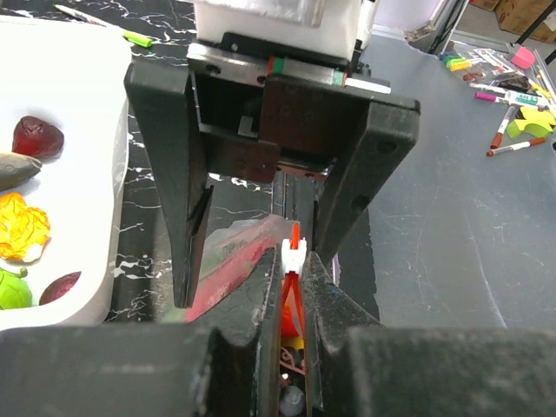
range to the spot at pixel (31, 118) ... 45.1 cm.
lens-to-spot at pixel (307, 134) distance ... 16.4 cm.
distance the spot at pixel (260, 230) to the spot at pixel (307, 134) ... 32.0 cm.
